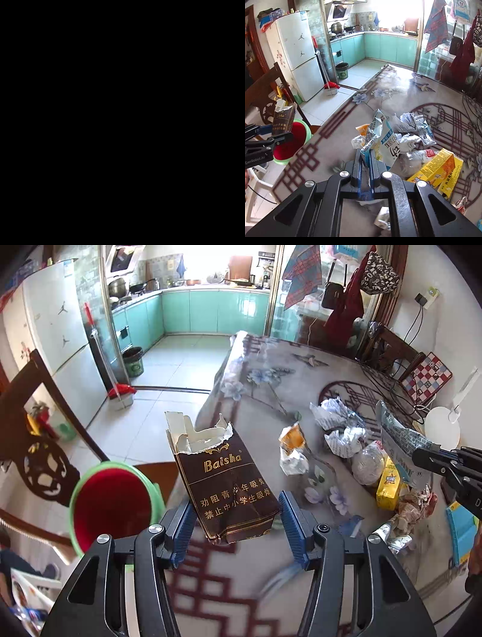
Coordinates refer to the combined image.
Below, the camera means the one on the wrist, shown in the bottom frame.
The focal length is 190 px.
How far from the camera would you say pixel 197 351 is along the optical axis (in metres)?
2.019

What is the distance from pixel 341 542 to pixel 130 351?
2.166 meters

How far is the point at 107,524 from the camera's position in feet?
1.250

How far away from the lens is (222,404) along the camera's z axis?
1.213 feet

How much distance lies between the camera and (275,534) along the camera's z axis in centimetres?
22.8

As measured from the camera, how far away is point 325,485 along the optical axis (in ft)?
0.909

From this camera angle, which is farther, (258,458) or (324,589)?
(258,458)

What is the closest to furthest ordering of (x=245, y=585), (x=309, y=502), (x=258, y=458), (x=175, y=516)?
(x=175, y=516), (x=245, y=585), (x=309, y=502), (x=258, y=458)

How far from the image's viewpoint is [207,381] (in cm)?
163.5

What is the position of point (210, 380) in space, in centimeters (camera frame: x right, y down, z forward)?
(-25.3, -58.7, 164.4)

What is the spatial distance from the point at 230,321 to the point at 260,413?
2456mm

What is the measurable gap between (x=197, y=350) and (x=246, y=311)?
0.883 meters

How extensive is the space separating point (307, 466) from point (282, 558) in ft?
0.466

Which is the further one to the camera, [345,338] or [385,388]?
[345,338]

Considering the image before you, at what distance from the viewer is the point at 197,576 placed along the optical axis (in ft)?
0.610

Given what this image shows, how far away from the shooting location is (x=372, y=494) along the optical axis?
0.268 m

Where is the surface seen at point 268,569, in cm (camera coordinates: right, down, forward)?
(4.0, 16.4, 19.7)
